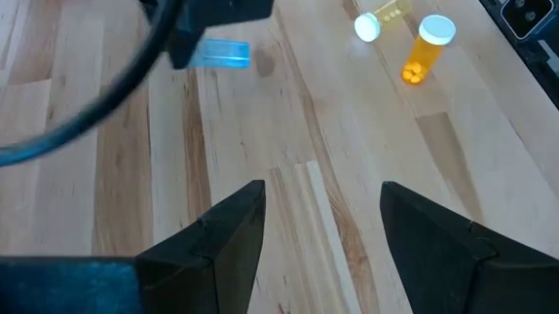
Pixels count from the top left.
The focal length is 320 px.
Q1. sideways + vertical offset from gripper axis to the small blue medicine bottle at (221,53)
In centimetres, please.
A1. It's 7.9 centimeters left and 3.4 centimeters up in the gripper's frame.

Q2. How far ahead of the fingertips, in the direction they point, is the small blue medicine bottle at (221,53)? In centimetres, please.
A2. That'd be 18.7 centimeters.

